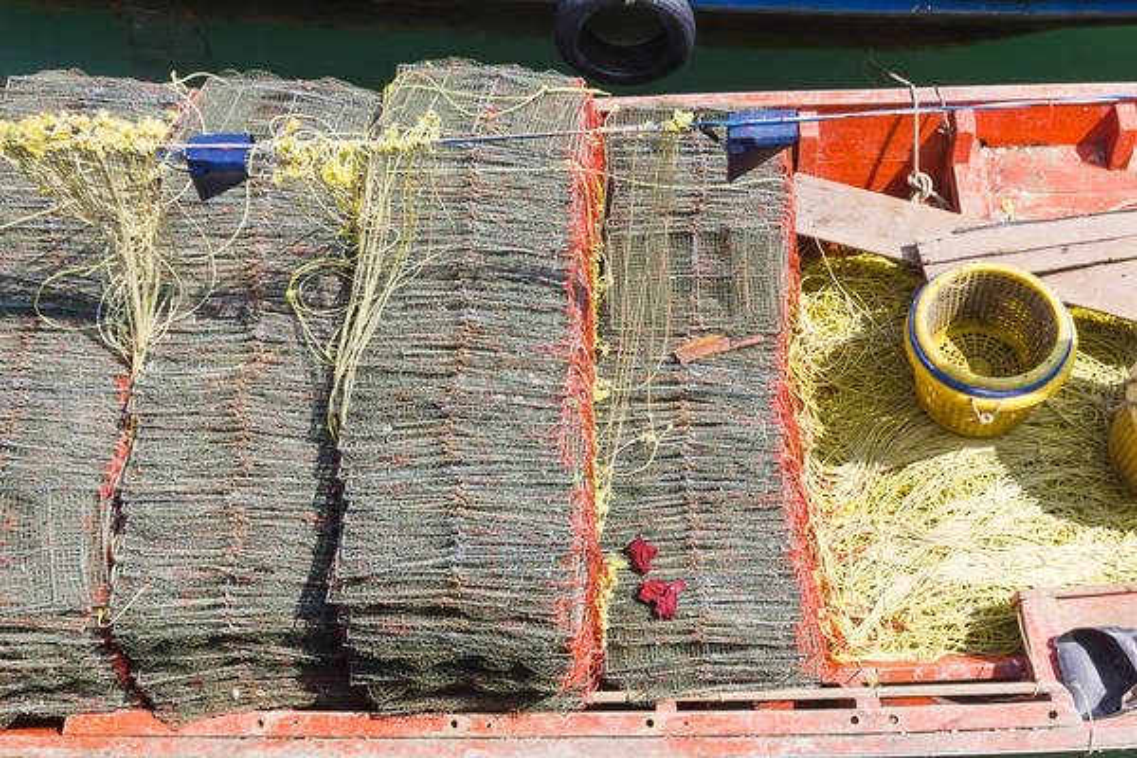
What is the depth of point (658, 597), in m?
5.449
